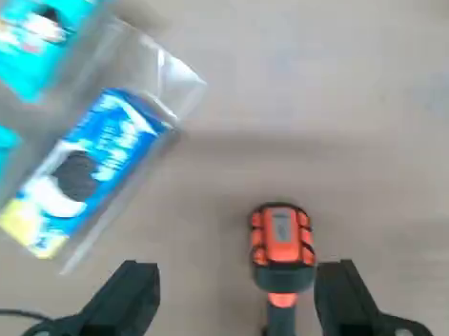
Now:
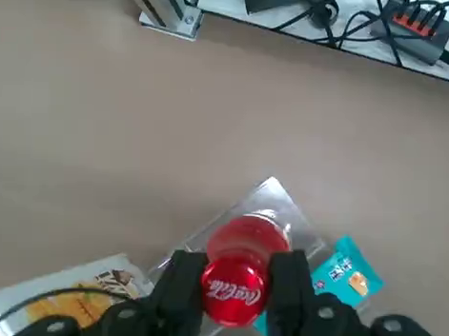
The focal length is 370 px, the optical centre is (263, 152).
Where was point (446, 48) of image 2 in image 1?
out of view
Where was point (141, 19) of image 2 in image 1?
out of view
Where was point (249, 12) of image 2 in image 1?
out of view
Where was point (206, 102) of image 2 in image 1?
out of view
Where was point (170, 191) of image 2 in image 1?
out of view
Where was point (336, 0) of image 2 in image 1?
out of view
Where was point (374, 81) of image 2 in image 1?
out of view
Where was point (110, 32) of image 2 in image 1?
out of view
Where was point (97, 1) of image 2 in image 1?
out of view
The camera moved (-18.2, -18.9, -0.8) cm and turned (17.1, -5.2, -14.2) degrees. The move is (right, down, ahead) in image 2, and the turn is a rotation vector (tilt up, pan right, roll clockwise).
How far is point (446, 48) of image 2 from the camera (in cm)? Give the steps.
In image 1: out of view, so can't triangulate
Depth ≈ 49.0 cm
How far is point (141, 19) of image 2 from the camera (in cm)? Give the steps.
In image 1: out of view, so can't triangulate
Depth ≈ 51.0 cm
